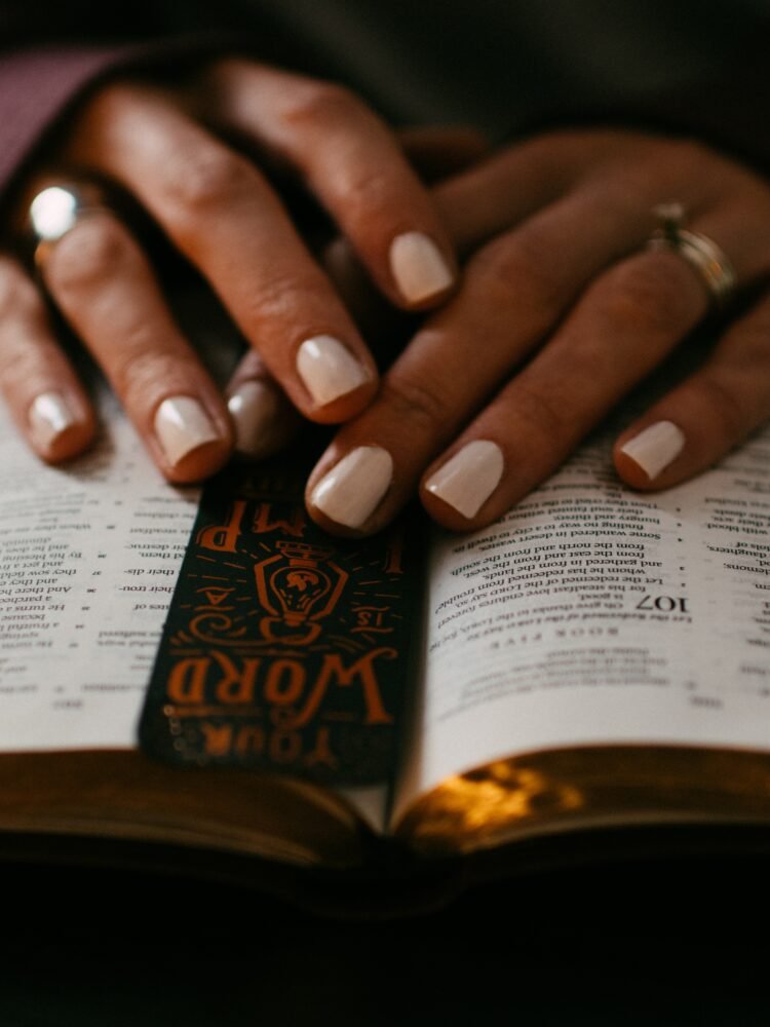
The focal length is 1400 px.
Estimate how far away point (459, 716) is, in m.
0.251
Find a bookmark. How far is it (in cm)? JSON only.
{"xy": [281, 639], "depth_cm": 26.2}
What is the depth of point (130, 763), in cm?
25.0
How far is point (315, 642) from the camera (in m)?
0.263
